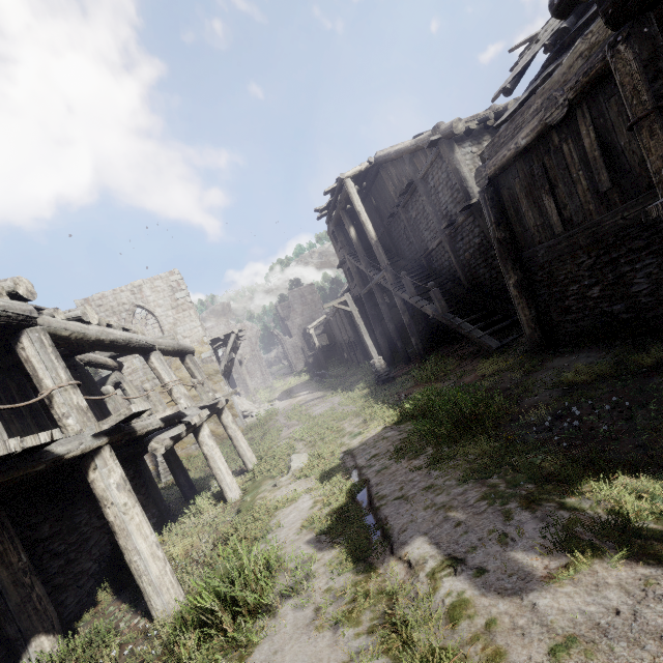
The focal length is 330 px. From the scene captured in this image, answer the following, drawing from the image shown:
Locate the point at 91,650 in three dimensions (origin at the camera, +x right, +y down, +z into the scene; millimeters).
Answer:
(-3230, 4290, 4465)

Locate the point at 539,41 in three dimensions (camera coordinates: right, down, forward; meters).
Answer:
(4.85, -6.76, 7.74)

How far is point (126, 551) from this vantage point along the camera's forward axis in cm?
462

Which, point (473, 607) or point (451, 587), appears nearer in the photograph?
point (473, 607)

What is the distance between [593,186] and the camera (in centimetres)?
633

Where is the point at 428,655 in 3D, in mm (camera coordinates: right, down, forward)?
(638, 2132, 2184)

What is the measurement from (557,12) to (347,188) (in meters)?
14.4

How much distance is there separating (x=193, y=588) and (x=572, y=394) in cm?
685

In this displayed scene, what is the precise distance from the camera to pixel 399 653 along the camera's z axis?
235cm

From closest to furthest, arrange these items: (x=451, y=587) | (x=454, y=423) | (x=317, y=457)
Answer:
(x=451, y=587)
(x=454, y=423)
(x=317, y=457)

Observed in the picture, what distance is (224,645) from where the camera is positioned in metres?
3.04

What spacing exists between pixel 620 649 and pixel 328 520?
11.3 feet

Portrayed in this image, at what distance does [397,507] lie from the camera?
14.3ft

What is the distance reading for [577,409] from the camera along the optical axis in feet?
16.6

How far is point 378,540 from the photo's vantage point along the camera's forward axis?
3846 millimetres

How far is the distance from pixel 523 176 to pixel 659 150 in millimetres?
4706

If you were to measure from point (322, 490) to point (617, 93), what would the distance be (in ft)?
27.3

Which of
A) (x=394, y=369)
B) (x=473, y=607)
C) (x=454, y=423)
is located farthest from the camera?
(x=394, y=369)

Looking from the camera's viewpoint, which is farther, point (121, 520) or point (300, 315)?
point (300, 315)

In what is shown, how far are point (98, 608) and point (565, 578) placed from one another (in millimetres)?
7469

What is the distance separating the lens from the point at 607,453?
3688mm

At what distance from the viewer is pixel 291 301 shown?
47.4 metres

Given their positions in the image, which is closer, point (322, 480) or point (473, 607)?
point (473, 607)
